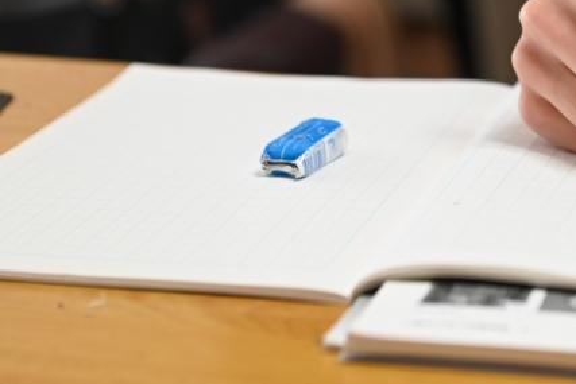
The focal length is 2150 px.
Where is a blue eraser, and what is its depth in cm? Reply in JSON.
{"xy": [305, 148], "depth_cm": 76.6}
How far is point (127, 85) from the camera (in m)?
0.88
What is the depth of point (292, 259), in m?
0.70
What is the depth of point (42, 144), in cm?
81.2
